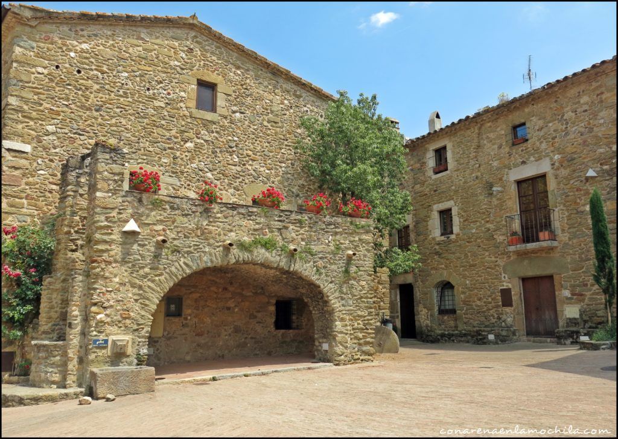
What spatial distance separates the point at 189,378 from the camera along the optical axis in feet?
25.8

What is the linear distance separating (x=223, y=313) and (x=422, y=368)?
14.9 ft

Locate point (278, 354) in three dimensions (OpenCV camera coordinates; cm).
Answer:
(-75, 332, 1142)

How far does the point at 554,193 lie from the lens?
12750 millimetres

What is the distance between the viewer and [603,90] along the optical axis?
39.0ft

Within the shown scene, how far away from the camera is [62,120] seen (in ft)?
31.5

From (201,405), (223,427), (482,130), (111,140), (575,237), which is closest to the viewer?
(223,427)

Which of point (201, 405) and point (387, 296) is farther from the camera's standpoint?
point (387, 296)

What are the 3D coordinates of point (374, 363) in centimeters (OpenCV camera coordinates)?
(140, 308, 993)

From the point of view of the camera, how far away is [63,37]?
32.4 feet

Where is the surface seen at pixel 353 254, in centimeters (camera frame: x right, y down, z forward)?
(94, 74, 988)

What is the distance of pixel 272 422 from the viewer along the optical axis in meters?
5.00

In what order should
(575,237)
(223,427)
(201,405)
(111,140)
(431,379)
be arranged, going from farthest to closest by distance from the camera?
(575,237)
(111,140)
(431,379)
(201,405)
(223,427)

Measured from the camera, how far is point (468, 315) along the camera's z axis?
1469cm

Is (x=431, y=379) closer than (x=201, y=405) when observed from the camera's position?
No

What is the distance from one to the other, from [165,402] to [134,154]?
598 centimetres

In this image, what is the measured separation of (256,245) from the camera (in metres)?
8.64

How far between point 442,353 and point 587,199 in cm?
547

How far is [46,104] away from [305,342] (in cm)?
802

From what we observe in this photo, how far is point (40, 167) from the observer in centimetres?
912

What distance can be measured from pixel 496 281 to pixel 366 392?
28.7ft

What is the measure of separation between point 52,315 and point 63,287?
478mm

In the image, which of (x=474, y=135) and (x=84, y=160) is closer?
(x=84, y=160)
